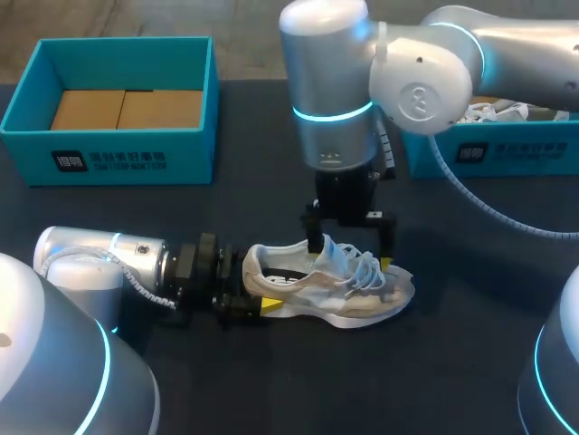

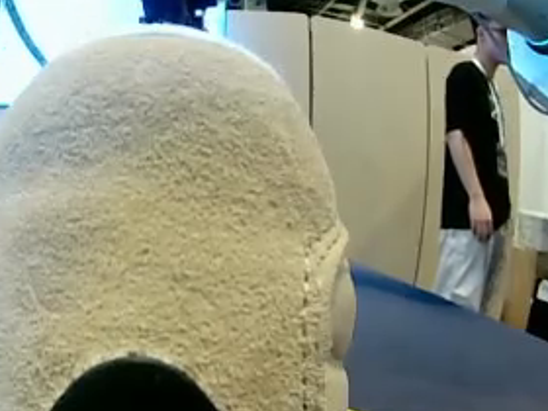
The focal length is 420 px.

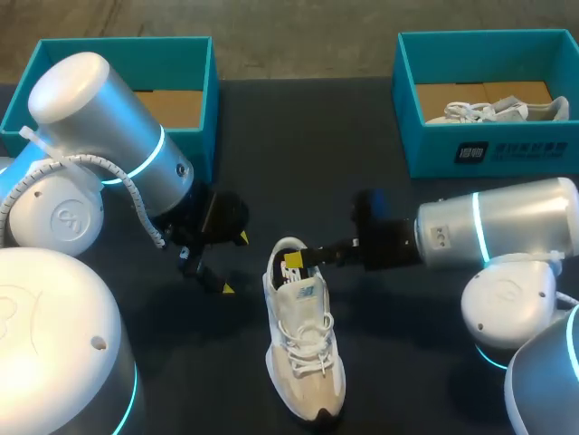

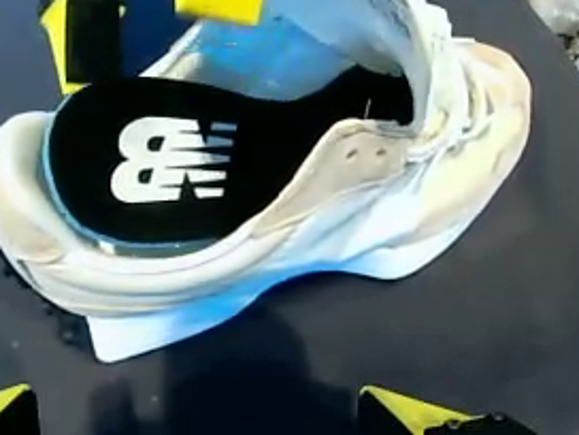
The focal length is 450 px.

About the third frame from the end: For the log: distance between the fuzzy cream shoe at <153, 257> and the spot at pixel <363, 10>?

~650 centimeters

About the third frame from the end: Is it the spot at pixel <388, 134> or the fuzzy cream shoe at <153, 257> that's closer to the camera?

The fuzzy cream shoe at <153, 257> is the nearer one.

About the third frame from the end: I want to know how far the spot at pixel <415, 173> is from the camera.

Roughly 245 centimeters from the viewpoint.

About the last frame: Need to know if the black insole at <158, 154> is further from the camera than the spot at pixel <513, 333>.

No

